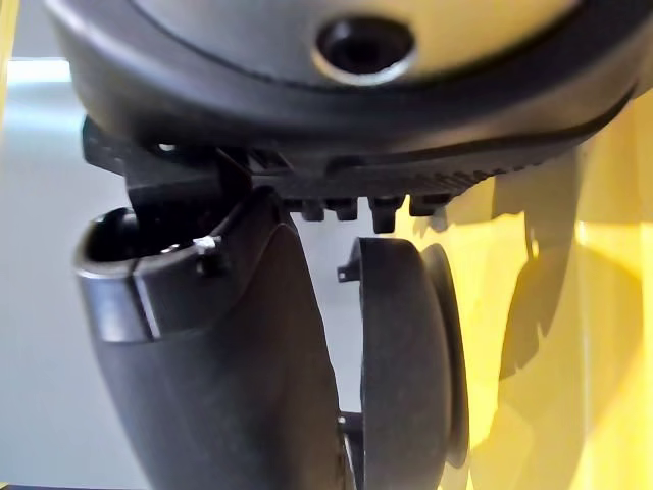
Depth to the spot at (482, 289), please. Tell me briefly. From where the picture was taken, the spot at (482, 289) is about 13.8 cm away.
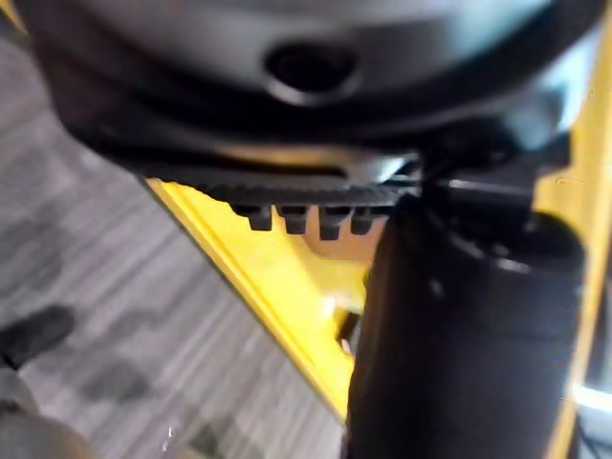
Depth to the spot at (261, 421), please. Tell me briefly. From where the picture was taken, the spot at (261, 421) is about 99.4 cm away.
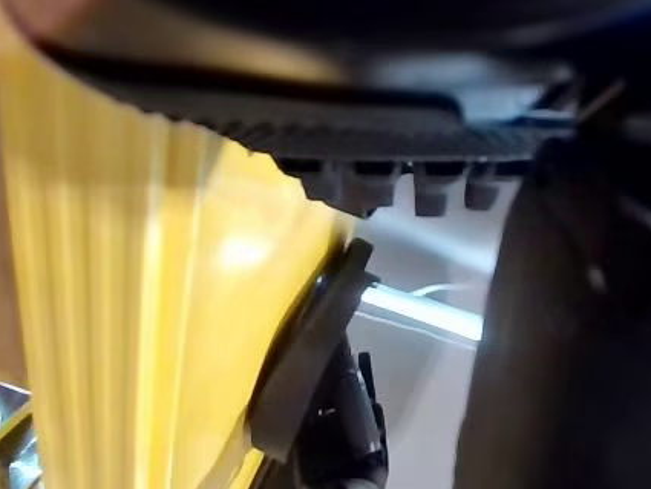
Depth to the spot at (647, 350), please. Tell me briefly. From where the picture was taken, the spot at (647, 350) is about 3.9 cm away.
